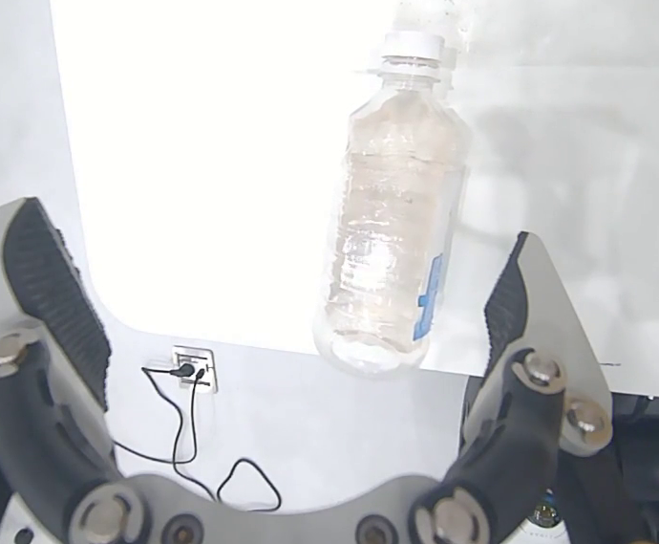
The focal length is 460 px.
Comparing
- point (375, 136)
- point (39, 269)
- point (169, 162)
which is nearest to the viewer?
point (39, 269)

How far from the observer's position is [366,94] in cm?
26.2

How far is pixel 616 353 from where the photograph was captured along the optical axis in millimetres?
282

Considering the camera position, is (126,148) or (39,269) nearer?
(39,269)

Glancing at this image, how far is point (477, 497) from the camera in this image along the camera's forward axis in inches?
2.81

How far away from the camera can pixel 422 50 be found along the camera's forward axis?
0.22m

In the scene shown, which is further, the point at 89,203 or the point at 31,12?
the point at 31,12

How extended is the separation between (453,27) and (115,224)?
0.27m

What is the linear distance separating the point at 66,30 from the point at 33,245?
0.940 feet

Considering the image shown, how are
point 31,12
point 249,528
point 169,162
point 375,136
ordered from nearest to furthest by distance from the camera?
1. point 249,528
2. point 375,136
3. point 169,162
4. point 31,12

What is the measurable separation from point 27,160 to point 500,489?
1.32 m

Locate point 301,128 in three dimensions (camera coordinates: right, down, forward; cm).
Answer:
(-1.7, -9.0, 28.0)

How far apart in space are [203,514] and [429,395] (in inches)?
40.40

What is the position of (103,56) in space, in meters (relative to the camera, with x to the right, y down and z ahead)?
(-0.161, -0.152, 0.295)

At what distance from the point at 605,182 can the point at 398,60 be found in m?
0.13

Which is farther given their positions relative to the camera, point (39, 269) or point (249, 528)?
point (39, 269)

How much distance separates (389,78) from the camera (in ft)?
0.76

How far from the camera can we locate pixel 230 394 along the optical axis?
115.2 centimetres

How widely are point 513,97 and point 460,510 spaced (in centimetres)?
23.5

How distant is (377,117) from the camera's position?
0.24 metres

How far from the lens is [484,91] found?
0.25 m

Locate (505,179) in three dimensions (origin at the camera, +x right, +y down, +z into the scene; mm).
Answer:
(100, -53, 264)

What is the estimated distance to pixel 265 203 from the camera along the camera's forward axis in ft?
1.00
